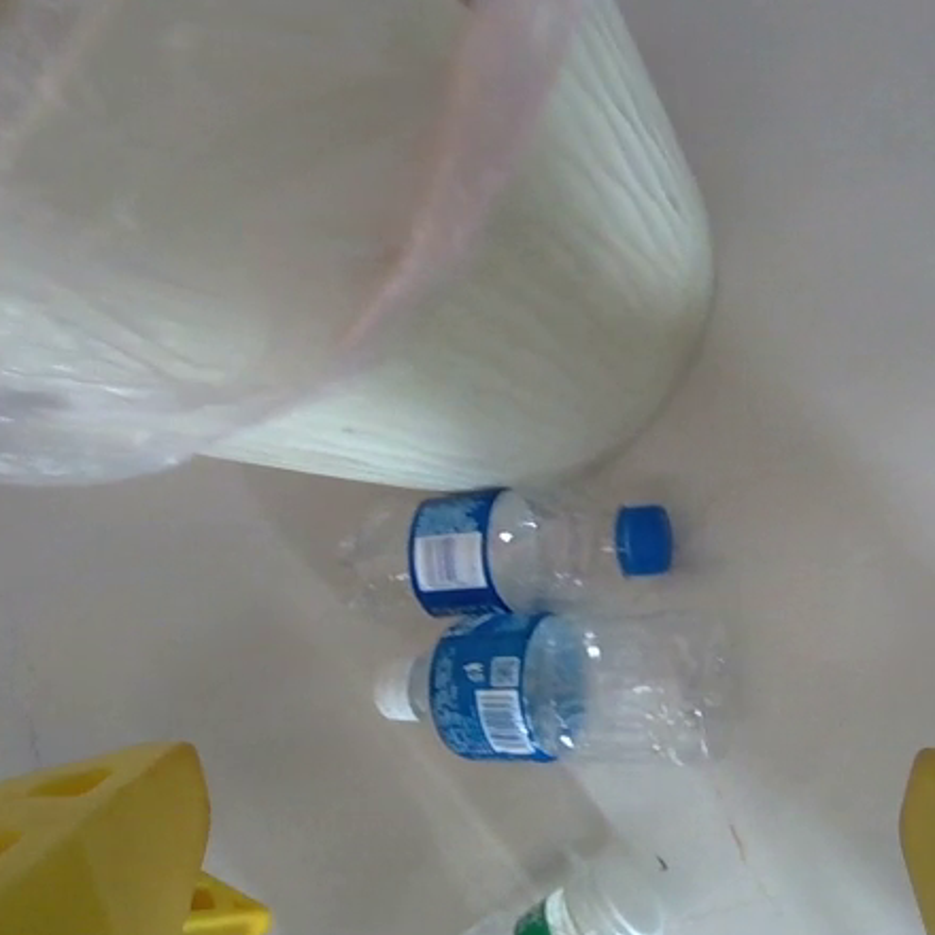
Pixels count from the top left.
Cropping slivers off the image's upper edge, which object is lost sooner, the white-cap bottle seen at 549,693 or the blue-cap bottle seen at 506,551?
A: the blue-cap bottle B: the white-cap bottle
A
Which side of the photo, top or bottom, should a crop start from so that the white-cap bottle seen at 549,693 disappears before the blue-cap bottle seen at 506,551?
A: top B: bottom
B
